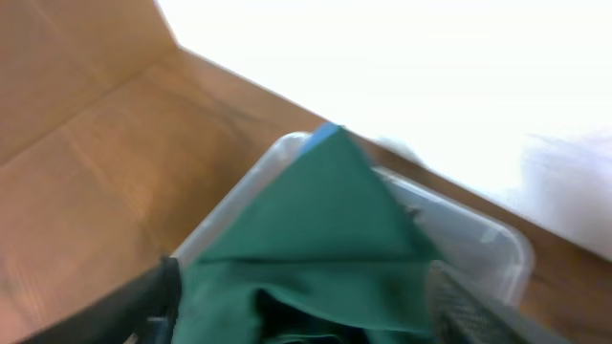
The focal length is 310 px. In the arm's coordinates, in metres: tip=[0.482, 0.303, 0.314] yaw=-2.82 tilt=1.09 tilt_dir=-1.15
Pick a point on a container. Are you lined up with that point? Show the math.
Container: at (485, 247)
Spot straight below the gripper: below the image
Offset right in the image ≈ 0.133 m
Offset up in the image ≈ 0.087 m
Image right, in the arm's axes = (cos(yaw), sin(yaw)) = (cos(-2.82), sin(-2.82)) = (-0.949, -0.316)
Image up, in the arm's axes = (-sin(yaw), cos(yaw)) = (0.316, -0.949)
Move = offset right · image right + offset up · image up = 0.133 · (-0.949, -0.316) + 0.087 · (0.316, -0.949) = (-0.099, -0.125) m
Target = tip + move = (0.482, 0.303) + (-0.099, -0.125) = (0.383, 0.178) m
Length of the move = √((-0.099)² + (-0.125)²) = 0.159 m
Lined up (within 0.02 m)? 0.159 ≥ 0.02, so no
